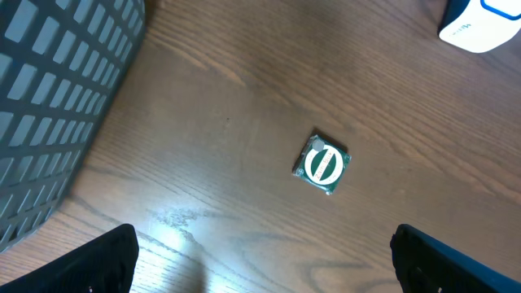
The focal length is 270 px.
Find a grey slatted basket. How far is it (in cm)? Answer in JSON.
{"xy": [71, 40], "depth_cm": 21.0}
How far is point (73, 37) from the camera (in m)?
0.21
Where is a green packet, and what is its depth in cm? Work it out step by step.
Position in the image: (322, 162)
Endpoints: (302, 153), (341, 175)
Size in the image = sqrt((341 - 302)^2 + (175 - 153)^2) = 45 px
True size ≈ 6.5 cm
Distance from the camera = focal length * true size / size in the image = 270 * 6.5 / 45 = 39.0 cm
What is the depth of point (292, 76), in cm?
39.8
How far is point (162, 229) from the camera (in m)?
0.37
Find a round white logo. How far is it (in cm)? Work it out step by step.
Position in the image: (315, 177)
Endpoints: (305, 171), (342, 160)
Size in the image = sqrt((342 - 305)^2 + (171 - 160)^2) = 39 px
True size ≈ 5.6 cm
Distance from the camera = focal length * true size / size in the image = 270 * 5.6 / 39 = 38.8 cm
